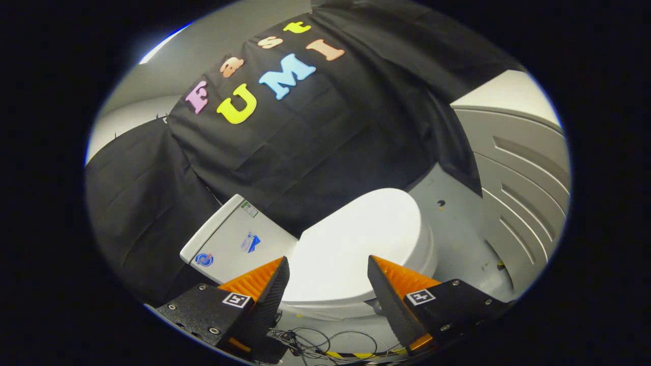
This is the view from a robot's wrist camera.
viewer distance to the spot at (314, 195) (m):
1.16
estimated depth of the white tank at (231, 239) (m):
0.42
estimated depth of the spot at (261, 202) (m):
1.15
distance camera to the spot at (260, 221) (m):
0.54
the white tank at (231, 239) to the spot at (224, 162) dist (m):
0.88
how much farther the spot at (445, 115) is than the spot at (226, 263) (m):
0.34
